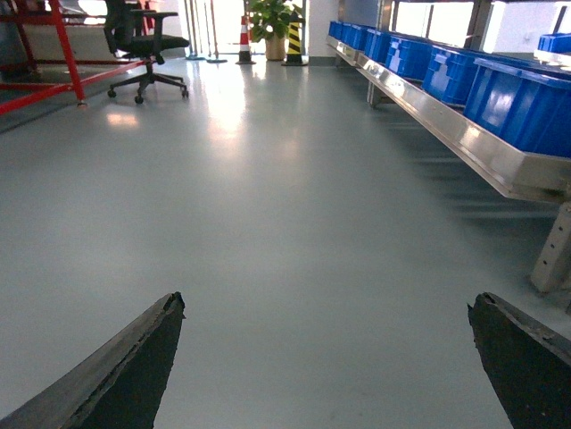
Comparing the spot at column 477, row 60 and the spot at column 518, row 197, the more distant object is the spot at column 477, row 60.
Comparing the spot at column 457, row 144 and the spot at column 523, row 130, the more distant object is the spot at column 457, row 144.
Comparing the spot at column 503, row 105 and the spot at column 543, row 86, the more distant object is the spot at column 503, row 105.
